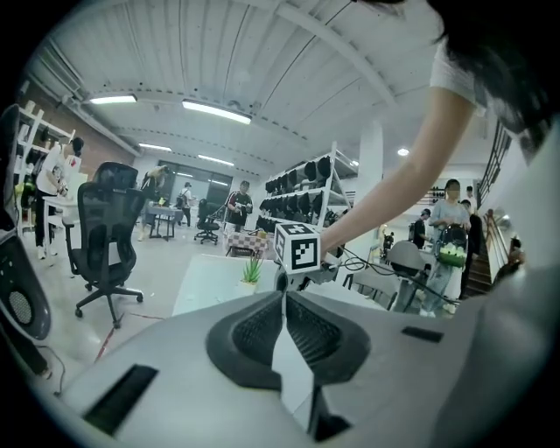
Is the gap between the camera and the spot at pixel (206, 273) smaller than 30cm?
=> no
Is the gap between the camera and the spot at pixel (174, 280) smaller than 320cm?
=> yes
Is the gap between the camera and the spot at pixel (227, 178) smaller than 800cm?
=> yes
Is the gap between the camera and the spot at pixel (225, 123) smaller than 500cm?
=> yes
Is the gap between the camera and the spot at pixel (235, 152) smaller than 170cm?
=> no
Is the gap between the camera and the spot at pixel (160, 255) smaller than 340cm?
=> yes
